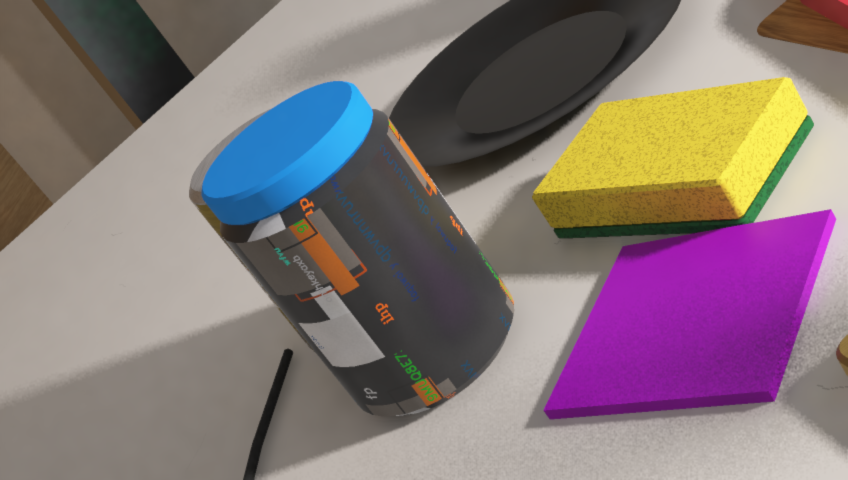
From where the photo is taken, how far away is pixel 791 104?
0.578 metres

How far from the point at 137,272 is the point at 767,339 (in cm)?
54.4

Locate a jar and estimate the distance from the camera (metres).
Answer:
(360, 250), 0.541 metres

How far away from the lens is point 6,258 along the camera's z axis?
1.126m

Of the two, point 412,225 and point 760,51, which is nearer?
point 412,225

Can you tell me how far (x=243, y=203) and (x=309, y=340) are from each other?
78 millimetres

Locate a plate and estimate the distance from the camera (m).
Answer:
[521, 73], 0.808 m

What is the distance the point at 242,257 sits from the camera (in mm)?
560

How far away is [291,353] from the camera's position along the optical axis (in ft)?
2.279

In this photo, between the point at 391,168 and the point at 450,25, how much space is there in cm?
43.2

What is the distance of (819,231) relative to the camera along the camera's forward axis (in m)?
0.520

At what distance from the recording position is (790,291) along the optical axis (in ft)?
1.644

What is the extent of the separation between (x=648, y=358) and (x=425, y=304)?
0.320ft

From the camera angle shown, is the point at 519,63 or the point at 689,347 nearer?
the point at 689,347

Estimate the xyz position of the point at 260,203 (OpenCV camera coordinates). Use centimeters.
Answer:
(-6.5, -1.5, 53.2)

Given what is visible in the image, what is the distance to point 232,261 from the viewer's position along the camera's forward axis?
843mm

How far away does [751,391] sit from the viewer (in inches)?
18.50

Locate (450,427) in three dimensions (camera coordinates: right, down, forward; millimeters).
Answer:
(11, 80, 566)

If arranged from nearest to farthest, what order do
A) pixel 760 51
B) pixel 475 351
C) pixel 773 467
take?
pixel 773 467 < pixel 475 351 < pixel 760 51
